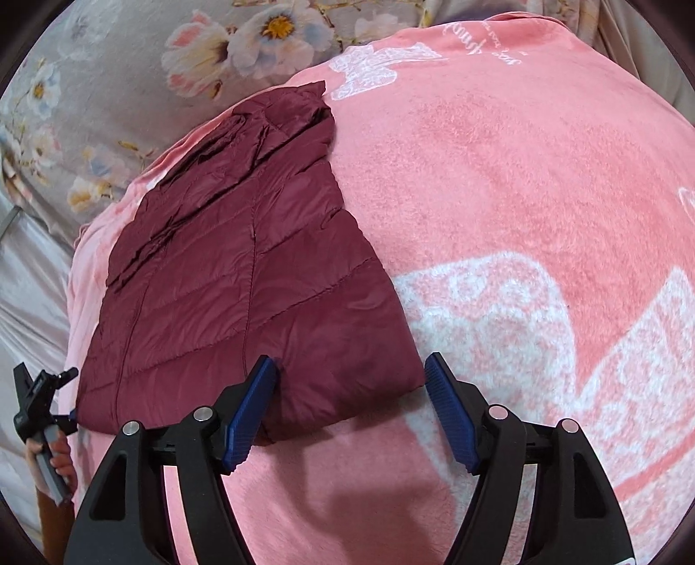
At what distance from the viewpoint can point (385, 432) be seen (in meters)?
0.113

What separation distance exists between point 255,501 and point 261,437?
55 millimetres

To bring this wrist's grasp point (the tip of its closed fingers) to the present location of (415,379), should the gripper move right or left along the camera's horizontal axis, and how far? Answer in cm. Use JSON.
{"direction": "right", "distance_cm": 2.6}

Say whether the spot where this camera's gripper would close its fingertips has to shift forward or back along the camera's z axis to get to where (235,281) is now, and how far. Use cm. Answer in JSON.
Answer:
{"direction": "forward", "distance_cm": 5.2}

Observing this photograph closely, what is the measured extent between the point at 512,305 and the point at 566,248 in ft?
0.164

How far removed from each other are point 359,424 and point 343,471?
26mm

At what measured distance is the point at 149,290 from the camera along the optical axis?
0.791 ft

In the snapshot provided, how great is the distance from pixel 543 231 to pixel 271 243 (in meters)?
0.177

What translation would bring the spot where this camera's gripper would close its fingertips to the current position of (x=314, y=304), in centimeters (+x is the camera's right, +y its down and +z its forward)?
(-1.9, -3.0, 0.6)

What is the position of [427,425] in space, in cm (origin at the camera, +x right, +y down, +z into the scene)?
(3.5, 6.0, 10.7)

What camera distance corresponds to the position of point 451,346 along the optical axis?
11.9 centimetres

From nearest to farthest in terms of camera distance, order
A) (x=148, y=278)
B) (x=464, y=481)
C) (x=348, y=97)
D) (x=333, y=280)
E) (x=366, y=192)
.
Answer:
(x=464, y=481)
(x=333, y=280)
(x=366, y=192)
(x=148, y=278)
(x=348, y=97)

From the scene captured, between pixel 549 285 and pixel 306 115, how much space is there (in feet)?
1.026

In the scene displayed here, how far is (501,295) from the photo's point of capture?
0.118 meters

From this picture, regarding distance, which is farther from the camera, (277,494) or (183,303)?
(183,303)

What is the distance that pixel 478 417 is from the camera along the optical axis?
7.0 centimetres

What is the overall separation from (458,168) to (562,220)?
85 mm

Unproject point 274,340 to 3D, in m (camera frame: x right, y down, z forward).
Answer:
(-0.038, 0.024, 0.132)

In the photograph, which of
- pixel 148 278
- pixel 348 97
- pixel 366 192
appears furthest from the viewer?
pixel 348 97

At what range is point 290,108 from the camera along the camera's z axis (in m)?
0.303

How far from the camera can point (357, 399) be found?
109 millimetres

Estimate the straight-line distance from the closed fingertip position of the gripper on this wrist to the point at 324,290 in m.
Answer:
0.041

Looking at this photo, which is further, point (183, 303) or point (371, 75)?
point (371, 75)

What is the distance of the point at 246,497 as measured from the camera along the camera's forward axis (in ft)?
0.410

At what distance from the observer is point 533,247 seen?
0.395 ft

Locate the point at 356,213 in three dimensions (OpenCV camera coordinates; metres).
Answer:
(0.005, -0.056, 0.186)

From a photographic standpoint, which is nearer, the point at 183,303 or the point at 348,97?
the point at 183,303
